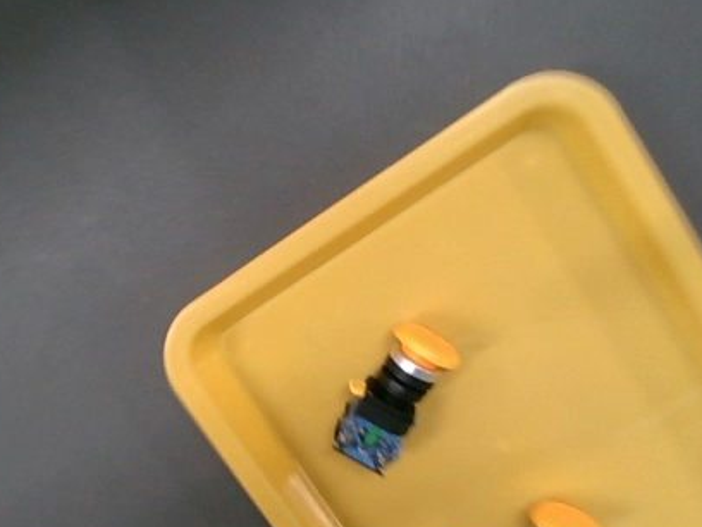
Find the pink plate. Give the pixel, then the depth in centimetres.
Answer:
not in view
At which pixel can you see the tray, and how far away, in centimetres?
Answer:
(243, 376), 38.6 cm
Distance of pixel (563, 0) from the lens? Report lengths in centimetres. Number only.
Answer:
35.7
